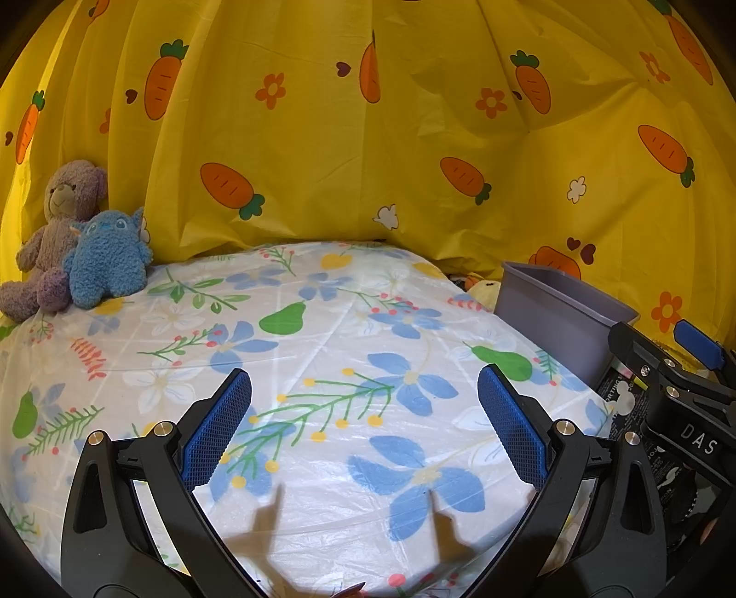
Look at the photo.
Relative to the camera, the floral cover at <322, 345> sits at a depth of 13 inches.
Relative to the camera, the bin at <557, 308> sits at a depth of 12 inches.
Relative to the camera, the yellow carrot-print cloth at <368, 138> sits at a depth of 18 inches.
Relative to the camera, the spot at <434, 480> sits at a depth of 7 inches.
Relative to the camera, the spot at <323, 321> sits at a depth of 15 inches.
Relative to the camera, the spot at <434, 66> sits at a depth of 19 inches.
